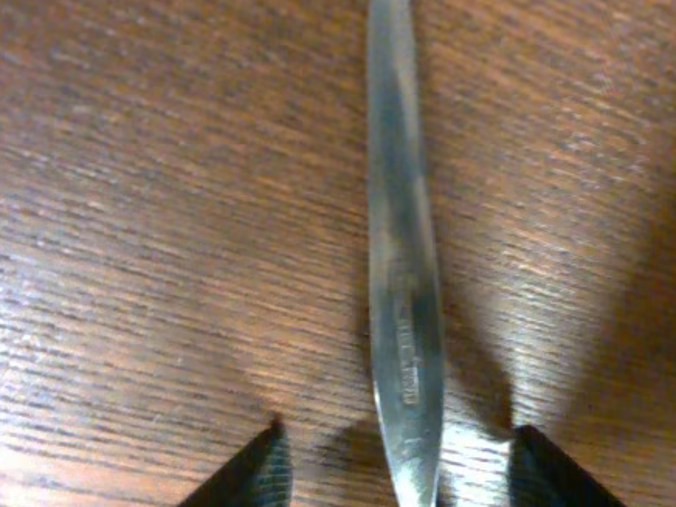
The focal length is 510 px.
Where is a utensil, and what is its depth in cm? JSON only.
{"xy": [406, 320], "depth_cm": 8.5}
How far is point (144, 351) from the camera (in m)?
0.088
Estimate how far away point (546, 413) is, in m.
0.101
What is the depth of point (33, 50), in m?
0.071
